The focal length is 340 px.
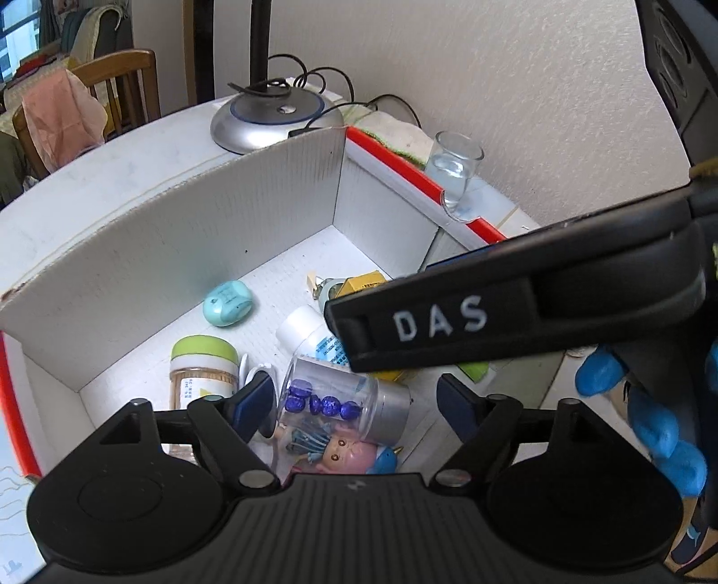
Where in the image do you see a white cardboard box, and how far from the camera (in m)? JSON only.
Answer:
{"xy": [180, 234], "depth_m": 0.189}

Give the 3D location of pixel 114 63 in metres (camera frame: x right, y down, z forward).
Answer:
(-0.659, -0.645, 0.559)

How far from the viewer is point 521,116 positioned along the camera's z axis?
37.6 centimetres

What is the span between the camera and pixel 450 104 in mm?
440

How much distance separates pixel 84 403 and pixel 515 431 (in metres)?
0.270

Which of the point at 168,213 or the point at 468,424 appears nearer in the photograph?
the point at 468,424

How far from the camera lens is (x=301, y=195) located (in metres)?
0.252

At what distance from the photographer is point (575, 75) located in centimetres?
28.2

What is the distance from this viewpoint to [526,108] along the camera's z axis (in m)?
0.362

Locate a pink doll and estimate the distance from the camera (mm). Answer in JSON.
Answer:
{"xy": [341, 449], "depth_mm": 181}

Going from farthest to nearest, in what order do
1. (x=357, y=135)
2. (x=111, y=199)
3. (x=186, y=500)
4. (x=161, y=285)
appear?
(x=111, y=199) → (x=357, y=135) → (x=161, y=285) → (x=186, y=500)

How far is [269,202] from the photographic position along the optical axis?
23.2 cm

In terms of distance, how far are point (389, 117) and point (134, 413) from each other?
1.605 feet

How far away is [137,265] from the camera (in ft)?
0.577

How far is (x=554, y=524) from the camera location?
1.60 inches

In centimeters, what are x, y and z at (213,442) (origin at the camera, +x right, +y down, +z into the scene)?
(-3.5, 3.5, 7.2)

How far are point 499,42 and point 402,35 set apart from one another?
0.163 m

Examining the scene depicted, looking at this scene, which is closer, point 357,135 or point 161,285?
point 161,285

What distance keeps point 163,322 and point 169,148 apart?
0.268 meters
